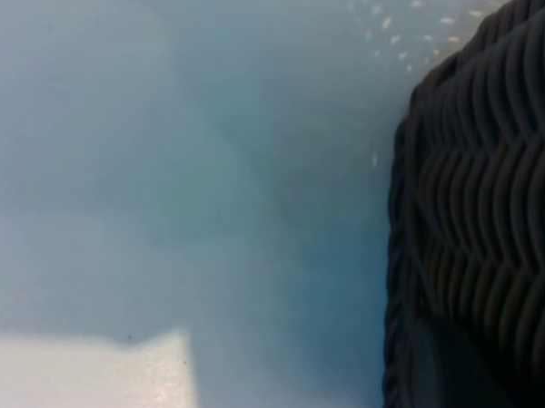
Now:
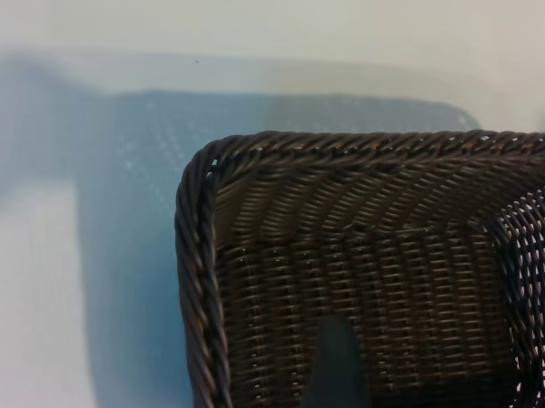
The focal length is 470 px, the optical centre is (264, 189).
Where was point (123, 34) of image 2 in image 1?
out of view
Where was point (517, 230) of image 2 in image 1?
out of view
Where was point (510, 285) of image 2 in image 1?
out of view
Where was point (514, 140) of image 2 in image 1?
out of view
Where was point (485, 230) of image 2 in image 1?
out of view
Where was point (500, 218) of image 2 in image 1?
out of view
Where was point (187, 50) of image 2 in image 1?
out of view
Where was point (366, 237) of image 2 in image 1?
out of view
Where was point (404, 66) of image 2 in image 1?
out of view
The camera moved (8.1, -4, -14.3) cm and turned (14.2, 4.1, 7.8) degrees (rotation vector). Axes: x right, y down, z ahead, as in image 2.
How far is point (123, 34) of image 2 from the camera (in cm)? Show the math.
Match in image 1: out of view, so can't triangulate
Depth by eye ≈ 26.6 cm
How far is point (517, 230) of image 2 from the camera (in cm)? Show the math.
Match in image 1: out of view, so can't triangulate
Depth by eye ≈ 30.5 cm
